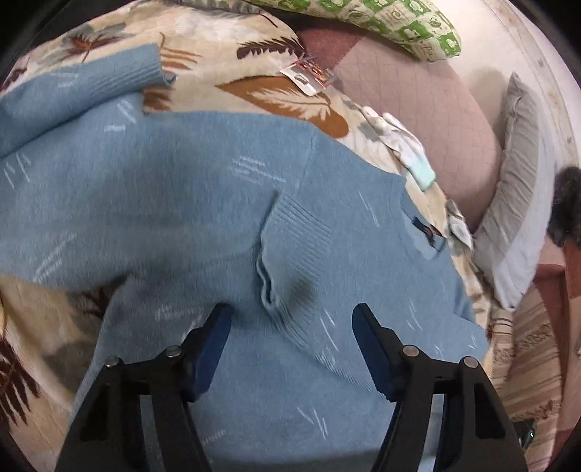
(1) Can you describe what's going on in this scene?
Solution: A blue garment with small white dashes is spread out over a cream cover printed with brown leaves. Several pillows or cushions lie around the far side, and two gripper fingers reach in from the bottom of the view.
(2) Of the spot at pixel column 458, row 142 and the blue sweater at column 163, row 203, which is a longer way from the camera?
Solution: The spot at pixel column 458, row 142.
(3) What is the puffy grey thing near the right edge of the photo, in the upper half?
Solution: A pillow or cushion
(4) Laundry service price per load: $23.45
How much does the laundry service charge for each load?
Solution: The laundry service charges $23.45 per load.
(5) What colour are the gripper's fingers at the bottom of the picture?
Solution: The gripper's fingers are black.
